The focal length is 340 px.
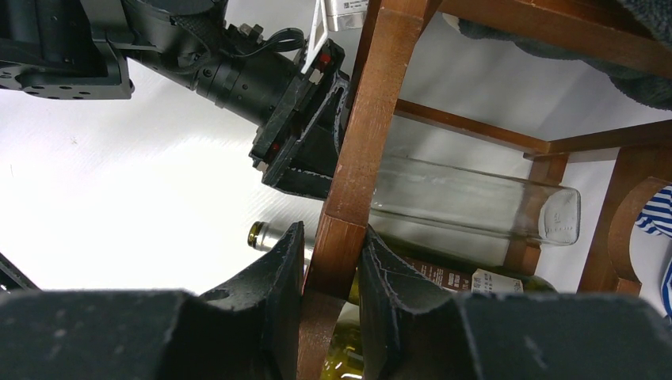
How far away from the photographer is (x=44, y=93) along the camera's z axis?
21.4 cm

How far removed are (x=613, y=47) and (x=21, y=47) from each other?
288 millimetres

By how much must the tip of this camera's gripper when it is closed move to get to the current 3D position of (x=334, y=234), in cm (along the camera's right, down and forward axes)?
(0.2, -0.2, -3.4)

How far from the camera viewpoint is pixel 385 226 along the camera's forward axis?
37.5 centimetres

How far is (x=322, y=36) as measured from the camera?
0.219 metres

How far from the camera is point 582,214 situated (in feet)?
1.255

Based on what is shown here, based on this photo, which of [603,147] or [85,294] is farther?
[603,147]

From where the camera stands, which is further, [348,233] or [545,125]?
[545,125]

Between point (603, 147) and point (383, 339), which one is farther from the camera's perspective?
point (603, 147)

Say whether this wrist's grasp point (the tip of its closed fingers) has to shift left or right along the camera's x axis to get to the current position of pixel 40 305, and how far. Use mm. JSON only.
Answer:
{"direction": "left", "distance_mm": 27}

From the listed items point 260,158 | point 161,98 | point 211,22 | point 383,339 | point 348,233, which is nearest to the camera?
point 383,339

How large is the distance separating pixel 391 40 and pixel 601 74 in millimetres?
385

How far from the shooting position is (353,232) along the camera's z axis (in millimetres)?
116

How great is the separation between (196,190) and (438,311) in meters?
0.370

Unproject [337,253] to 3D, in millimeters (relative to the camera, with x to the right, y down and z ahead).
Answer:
(1, 21, 116)

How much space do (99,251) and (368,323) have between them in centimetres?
38.8

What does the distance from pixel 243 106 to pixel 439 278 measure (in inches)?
8.60

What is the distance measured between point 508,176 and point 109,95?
0.373m

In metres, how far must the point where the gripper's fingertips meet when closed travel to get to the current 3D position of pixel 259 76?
0.144

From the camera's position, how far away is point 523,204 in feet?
1.190

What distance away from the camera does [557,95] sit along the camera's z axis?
378 millimetres

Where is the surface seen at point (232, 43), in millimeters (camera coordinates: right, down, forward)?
(-70, -101, 234)

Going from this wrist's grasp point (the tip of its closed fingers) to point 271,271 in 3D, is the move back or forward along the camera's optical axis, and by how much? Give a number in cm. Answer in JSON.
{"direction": "back", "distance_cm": 5.9}

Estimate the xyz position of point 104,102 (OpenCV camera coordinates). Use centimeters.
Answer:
(-24.8, -9.6, 36.6)

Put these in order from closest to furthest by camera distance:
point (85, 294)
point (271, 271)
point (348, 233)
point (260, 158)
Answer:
point (85, 294)
point (271, 271)
point (348, 233)
point (260, 158)

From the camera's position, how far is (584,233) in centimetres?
38.1

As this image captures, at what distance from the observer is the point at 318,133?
25.7 cm
